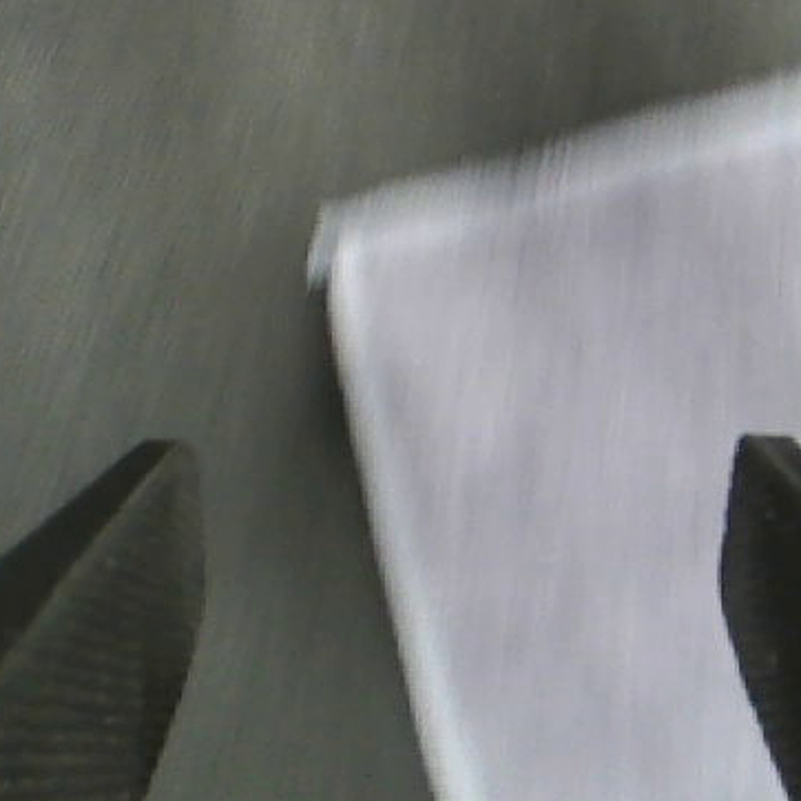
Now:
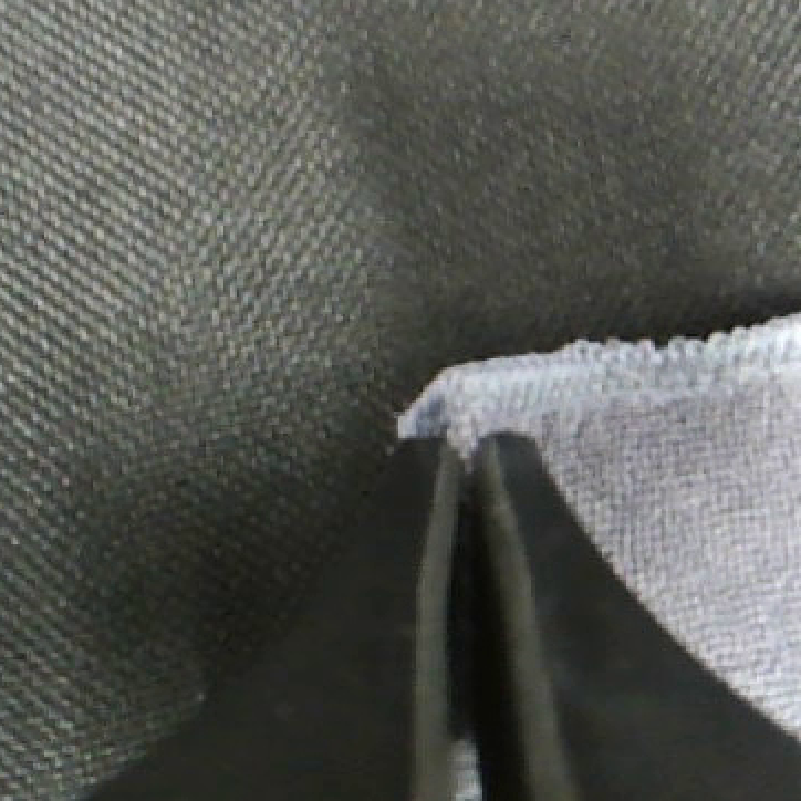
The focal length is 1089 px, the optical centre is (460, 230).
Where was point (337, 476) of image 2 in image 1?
[302, 301]
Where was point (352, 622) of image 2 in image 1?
on the gripper
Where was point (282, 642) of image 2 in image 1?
on the gripper
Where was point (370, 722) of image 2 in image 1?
on the gripper
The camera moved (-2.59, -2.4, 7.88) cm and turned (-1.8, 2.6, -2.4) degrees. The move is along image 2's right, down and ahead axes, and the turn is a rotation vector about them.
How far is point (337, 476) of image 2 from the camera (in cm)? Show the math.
In image 1: (302, 301)
Lens distortion: small
Without the rotation = (302, 301) rotated by (1.8, -2.6, 2.4) degrees = (249, 259)
Parallax in y = 259 - 476 = -217 px
Pixels from centre = 259 - 230 = 29 px
Depth = (focal length * move down - pixels from centre * move ahead) / parallax = (1089 * (-2.4) - 29 * 7.88) / (-217) = (-2613.6 - 228.52) / (-217) = -2842.12 / (-217) = 13.1 cm
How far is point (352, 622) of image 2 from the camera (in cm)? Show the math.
In image 1: it moves with the camera, so can't triangulate
Estimated depth ≈ 8.1 cm
